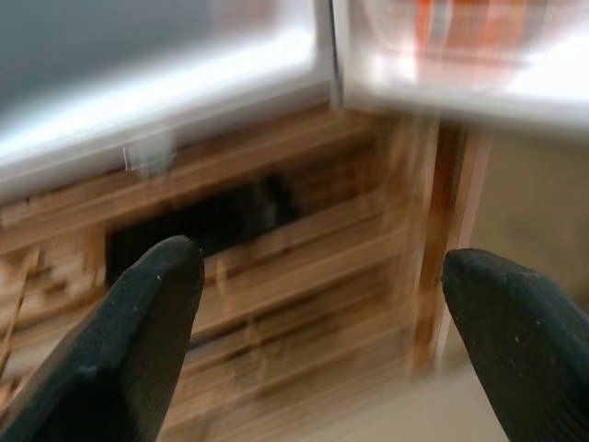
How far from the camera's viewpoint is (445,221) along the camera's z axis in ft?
1.60

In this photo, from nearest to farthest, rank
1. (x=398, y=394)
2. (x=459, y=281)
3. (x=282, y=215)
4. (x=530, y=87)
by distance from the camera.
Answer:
(x=459, y=281)
(x=530, y=87)
(x=282, y=215)
(x=398, y=394)

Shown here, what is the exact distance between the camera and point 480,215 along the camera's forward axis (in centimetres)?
45.5

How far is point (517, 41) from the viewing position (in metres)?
0.20

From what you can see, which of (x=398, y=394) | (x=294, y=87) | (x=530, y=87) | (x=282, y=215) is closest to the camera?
(x=530, y=87)

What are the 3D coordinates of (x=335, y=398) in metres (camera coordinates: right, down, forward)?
(0.084, 0.396, 0.839)

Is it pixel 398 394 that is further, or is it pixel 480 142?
pixel 398 394

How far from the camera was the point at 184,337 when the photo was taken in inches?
3.37

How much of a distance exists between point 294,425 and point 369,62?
814 mm

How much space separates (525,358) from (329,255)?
456mm

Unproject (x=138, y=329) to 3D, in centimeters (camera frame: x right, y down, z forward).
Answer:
(-2.6, 1.8, 6.2)

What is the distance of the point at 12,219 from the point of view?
356mm

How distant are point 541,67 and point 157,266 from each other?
22.3cm

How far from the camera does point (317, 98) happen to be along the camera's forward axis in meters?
0.37

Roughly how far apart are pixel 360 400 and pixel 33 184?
0.75m

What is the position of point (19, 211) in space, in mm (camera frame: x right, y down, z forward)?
(-265, -10, 353)

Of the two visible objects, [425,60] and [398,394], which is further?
[398,394]

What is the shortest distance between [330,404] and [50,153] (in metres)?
0.75

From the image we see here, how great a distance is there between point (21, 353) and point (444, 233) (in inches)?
21.34

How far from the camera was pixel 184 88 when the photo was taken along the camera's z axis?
1.087ft

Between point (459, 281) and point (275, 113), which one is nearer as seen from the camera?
point (459, 281)

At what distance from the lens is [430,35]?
0.22 m

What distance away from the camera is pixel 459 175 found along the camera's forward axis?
42.4 centimetres
